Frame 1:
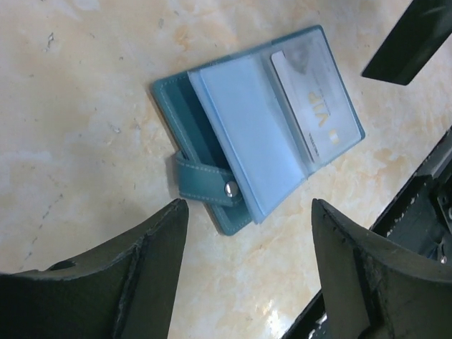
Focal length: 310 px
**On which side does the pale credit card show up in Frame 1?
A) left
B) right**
B)

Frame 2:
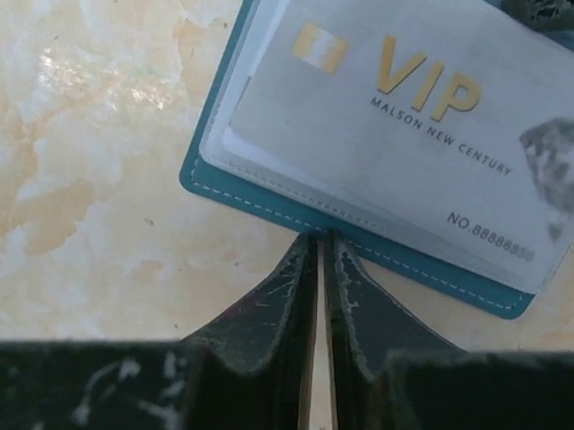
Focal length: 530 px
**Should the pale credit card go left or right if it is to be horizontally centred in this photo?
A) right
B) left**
B)

